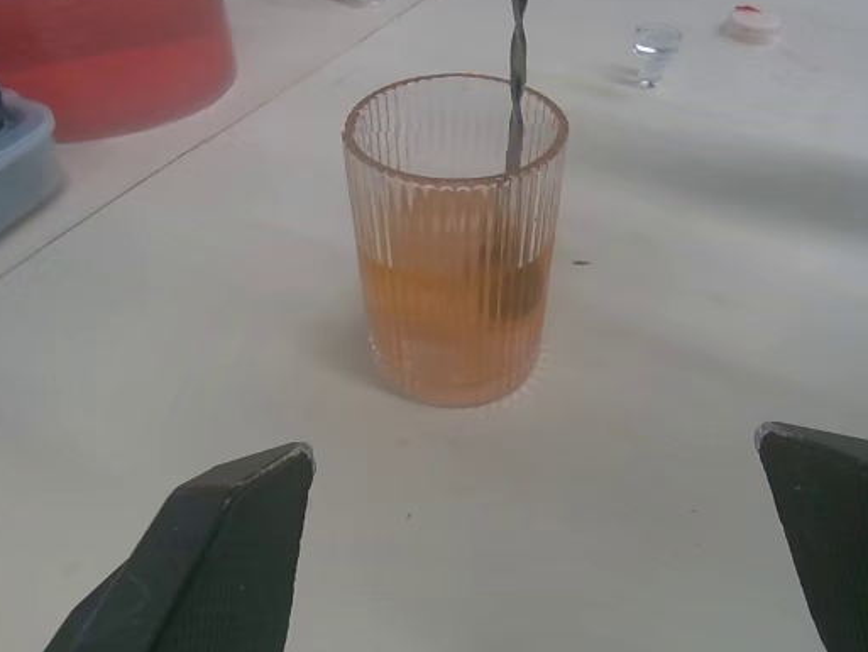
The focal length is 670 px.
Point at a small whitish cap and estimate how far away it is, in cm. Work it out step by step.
Location: (752, 26)
Opposite edges: (729, 17), (778, 36)
Apparent size = sqrt((778 - 729)**2 + (36 - 17)**2) = 53 px
Physical size ~ 3.7 cm
Distance from the camera = focal length * physical size / apparent size = 670 * 3.7 / 53 = 46.8 cm
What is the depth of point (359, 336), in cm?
27.2
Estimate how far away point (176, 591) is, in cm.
6.1
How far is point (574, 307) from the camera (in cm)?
28.5
